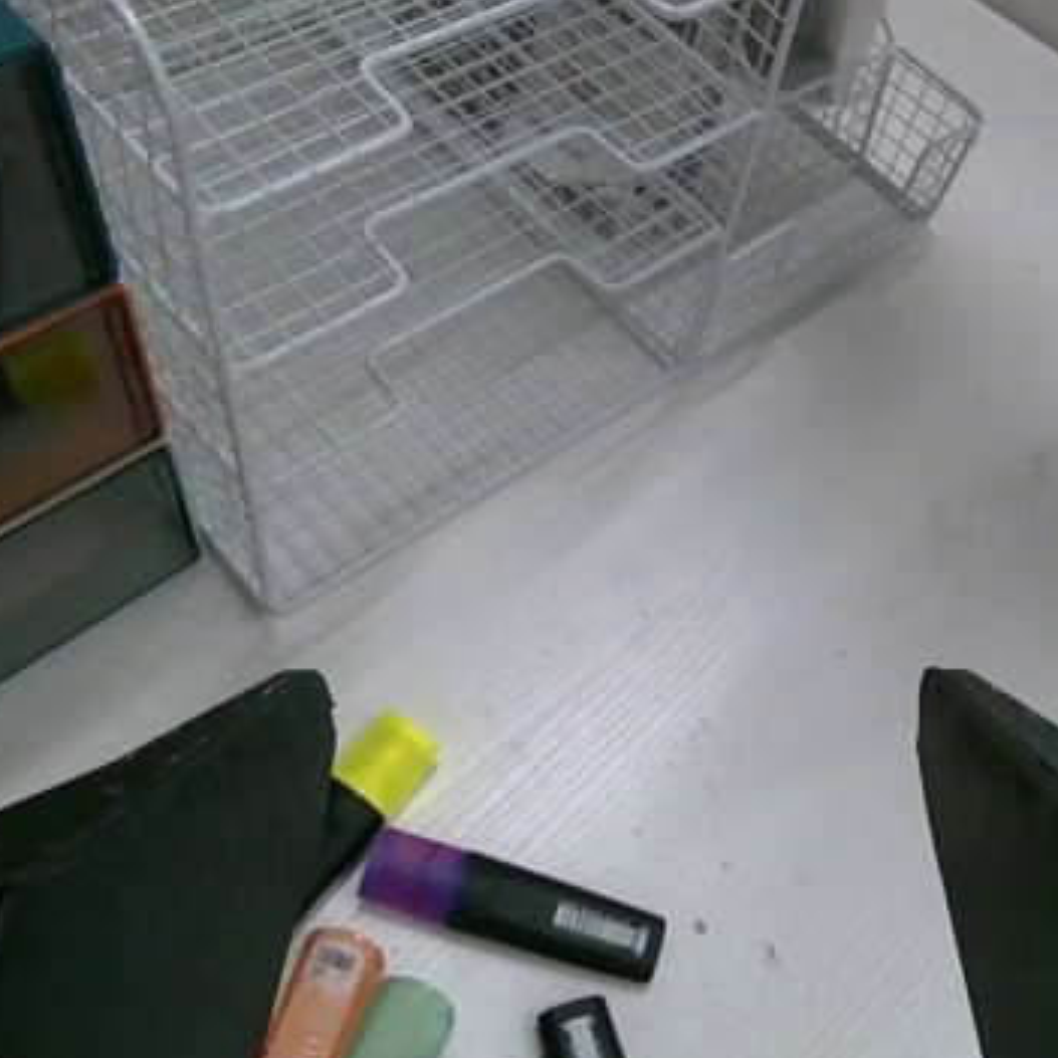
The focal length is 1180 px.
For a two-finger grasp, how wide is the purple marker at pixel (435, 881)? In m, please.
around 0.025 m
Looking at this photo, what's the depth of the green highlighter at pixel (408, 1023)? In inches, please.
around 14.8 in
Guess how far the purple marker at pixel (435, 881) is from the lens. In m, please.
around 0.399 m
